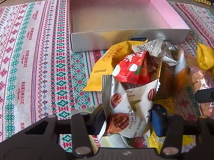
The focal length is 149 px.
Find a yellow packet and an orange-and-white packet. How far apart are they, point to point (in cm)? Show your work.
Yellow packet: pixel (103, 64), depth: about 20.9 cm
Orange-and-white packet: pixel (182, 66), depth: about 22.2 cm
Difference in the image plane: about 11.9 cm
Depth difference = 22.2 - 20.9 = 1.3 cm
Distance = sqrt(difference in the image plane^2 + depth difference^2) = sqrt(11.9^2 + 1.3^2) = 12.0 cm
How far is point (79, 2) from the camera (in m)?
0.355
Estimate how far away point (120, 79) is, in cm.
18.2
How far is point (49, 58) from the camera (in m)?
0.242
